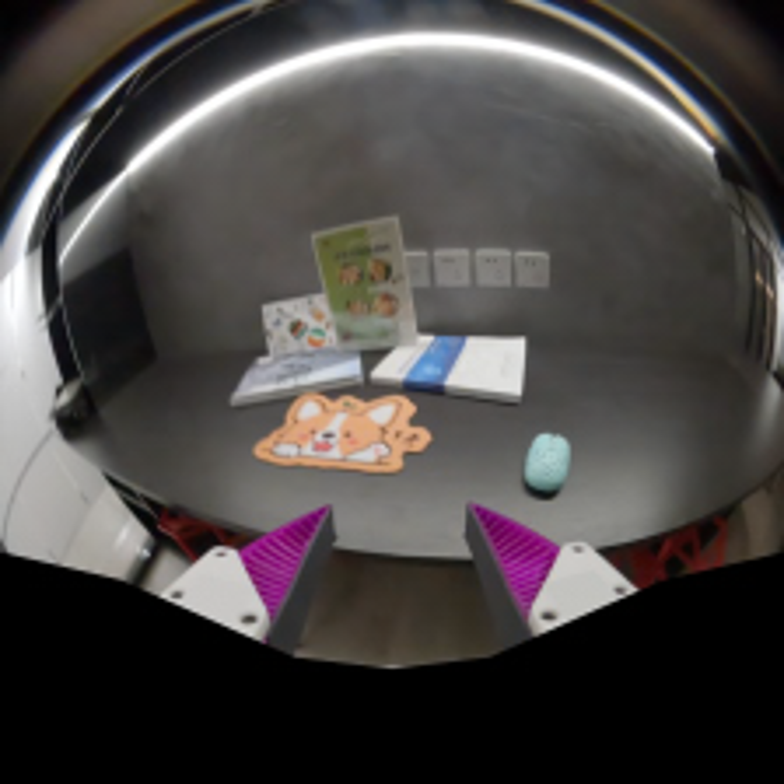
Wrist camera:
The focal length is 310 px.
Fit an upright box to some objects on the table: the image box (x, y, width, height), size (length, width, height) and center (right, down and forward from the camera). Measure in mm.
light blue computer mouse: [525, 434, 45, 60]; [86, 60, 36]; [206, 95, 366] mm

